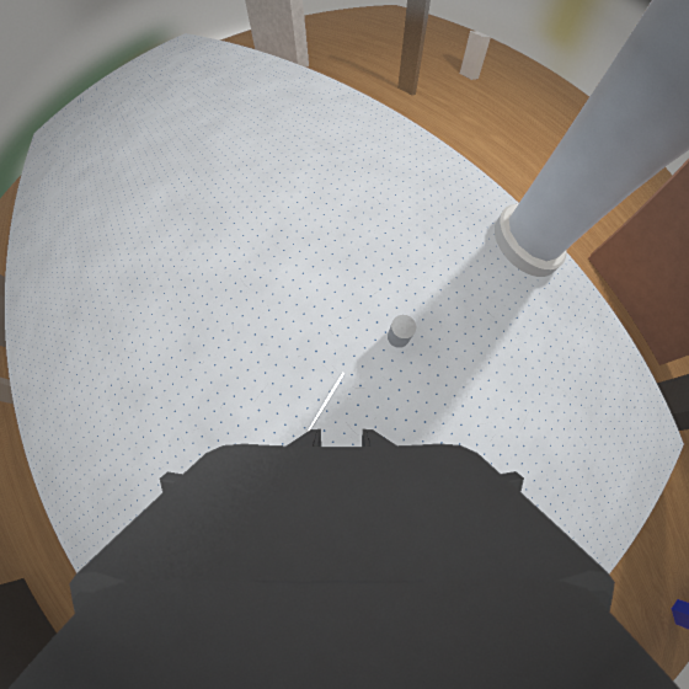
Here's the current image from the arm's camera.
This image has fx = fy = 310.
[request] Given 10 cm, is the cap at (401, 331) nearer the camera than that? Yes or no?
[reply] No
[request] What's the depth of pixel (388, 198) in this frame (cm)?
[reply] Roughly 30.9 cm
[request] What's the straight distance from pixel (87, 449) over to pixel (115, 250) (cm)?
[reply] Roughly 24.4 cm
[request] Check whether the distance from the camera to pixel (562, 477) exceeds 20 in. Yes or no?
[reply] No
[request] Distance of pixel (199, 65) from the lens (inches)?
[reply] Roughly 18.4 in
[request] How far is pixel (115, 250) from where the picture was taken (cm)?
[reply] Roughly 30.1 cm
